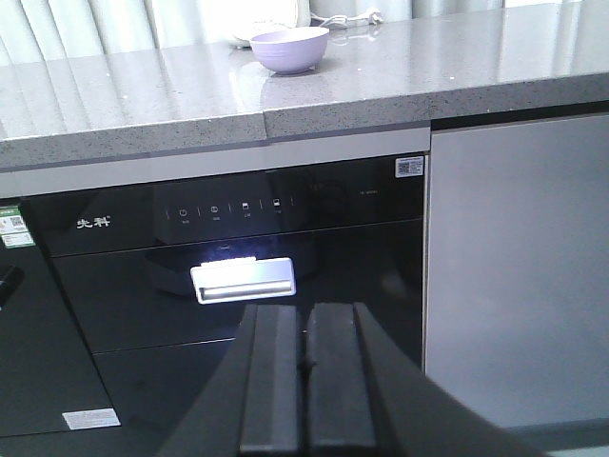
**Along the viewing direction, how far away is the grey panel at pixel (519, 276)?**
78.0cm from the camera.

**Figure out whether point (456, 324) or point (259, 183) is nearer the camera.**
Point (259, 183) is nearer.

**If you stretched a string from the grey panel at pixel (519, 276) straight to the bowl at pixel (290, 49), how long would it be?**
52.1cm

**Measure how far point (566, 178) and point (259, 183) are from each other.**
roughly 45.1cm

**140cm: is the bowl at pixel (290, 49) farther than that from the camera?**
No

